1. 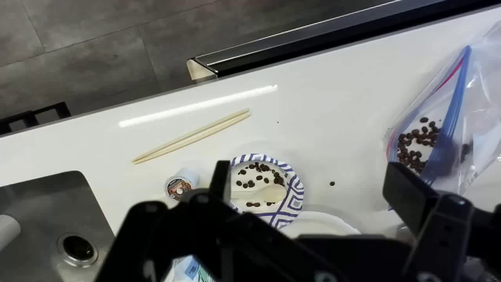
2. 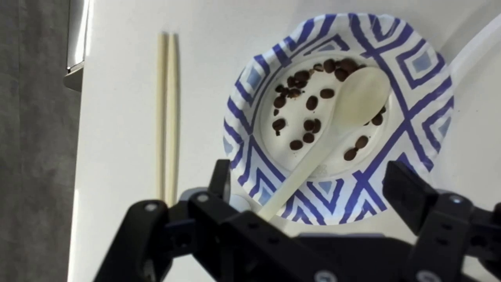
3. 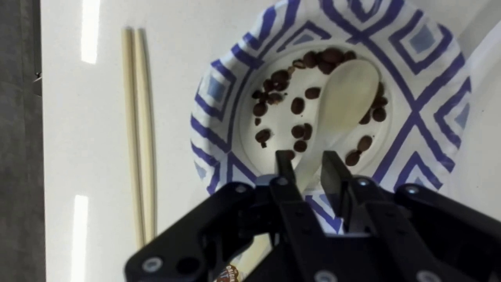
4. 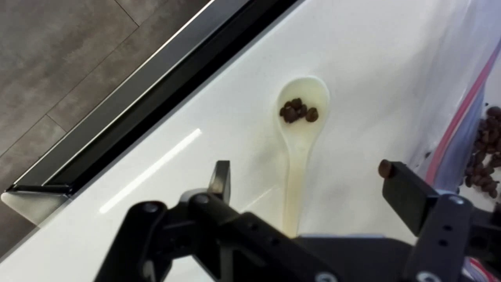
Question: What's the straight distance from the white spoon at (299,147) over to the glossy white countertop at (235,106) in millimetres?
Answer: 55 mm.

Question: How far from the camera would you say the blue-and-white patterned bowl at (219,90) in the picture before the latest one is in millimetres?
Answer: 147 mm.

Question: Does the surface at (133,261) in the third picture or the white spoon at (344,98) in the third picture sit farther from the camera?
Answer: The white spoon at (344,98) in the third picture.

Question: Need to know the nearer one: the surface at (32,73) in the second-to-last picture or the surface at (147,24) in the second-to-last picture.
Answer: The surface at (147,24) in the second-to-last picture.

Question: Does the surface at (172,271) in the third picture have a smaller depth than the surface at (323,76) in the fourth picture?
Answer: Yes.

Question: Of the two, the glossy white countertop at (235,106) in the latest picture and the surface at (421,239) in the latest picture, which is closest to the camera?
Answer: The surface at (421,239) in the latest picture.

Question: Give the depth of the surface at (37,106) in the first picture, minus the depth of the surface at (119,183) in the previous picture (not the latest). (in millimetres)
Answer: 1196 mm.

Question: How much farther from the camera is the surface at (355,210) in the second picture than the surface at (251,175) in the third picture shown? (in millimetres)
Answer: 30 mm.

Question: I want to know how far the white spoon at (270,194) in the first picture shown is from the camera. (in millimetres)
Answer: 482 mm.

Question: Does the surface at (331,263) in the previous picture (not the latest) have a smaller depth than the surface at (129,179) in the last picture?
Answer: Yes.

